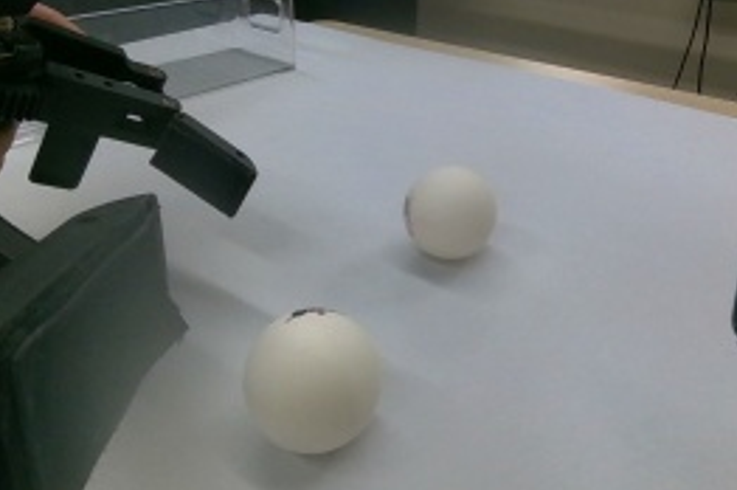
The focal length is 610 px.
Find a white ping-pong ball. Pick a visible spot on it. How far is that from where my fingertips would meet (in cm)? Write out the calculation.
Where the fingertips would meet: pixel (441, 212), depth ~ 11.2 cm
White ping-pong ball: pixel (313, 367), depth ~ 16.0 cm
Forward = object depth - fingertip depth = 16.0 - 11.2 = 4.8 cm
Right of the fingertips ~ -3.0 cm
Down from the fingertips ~ 4.3 cm
Straight-line distance = sqrt(forward**2 + right**2 + down**2) = sqrt(4.8**2 + (-3.0)**2 + 4.3**2) = 7.1 cm
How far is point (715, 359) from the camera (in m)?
0.211
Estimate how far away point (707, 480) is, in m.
0.169
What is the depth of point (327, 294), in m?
0.247
